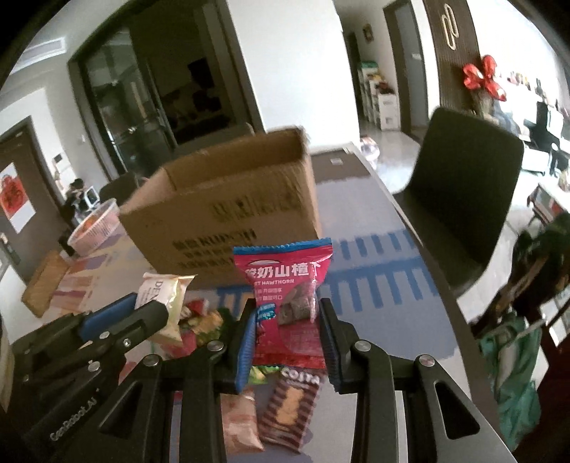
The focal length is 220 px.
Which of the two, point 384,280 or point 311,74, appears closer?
point 384,280

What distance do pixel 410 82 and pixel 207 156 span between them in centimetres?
346.5

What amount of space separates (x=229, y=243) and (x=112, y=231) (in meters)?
0.633

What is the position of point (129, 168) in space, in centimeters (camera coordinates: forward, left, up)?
(156.4, 147.4, 71.1)

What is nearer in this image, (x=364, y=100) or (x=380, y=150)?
(x=380, y=150)

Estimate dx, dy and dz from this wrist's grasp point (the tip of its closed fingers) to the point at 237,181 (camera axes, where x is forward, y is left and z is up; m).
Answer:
(0.044, 0.043, 0.090)

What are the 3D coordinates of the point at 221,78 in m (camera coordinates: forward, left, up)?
(1.186, 0.482, 1.197)

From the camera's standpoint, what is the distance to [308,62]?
93.5 centimetres

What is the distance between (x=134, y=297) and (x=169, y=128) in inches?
67.28

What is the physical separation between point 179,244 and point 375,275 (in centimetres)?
23.4

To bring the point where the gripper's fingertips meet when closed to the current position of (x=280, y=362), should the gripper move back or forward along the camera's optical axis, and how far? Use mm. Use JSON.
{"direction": "back", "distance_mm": 33}

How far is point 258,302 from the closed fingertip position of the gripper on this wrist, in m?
0.030

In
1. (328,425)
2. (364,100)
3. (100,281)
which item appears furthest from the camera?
(364,100)

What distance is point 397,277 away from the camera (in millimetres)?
238

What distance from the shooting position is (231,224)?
20.7cm

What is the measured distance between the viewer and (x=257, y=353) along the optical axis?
0.098 m

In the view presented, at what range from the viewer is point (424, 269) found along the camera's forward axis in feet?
0.772

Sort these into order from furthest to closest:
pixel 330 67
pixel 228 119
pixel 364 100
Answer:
pixel 364 100, pixel 228 119, pixel 330 67

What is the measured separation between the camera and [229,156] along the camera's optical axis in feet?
0.980

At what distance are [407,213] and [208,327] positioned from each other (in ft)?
2.167

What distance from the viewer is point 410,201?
2.229ft

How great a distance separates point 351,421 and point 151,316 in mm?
179

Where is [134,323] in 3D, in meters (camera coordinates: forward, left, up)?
(0.094, 0.085, -0.043)

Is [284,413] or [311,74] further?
[311,74]

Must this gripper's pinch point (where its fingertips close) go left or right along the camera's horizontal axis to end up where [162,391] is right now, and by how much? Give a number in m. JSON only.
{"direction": "left", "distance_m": 0.044}

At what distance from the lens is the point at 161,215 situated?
200 mm

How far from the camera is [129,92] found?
1.069 metres
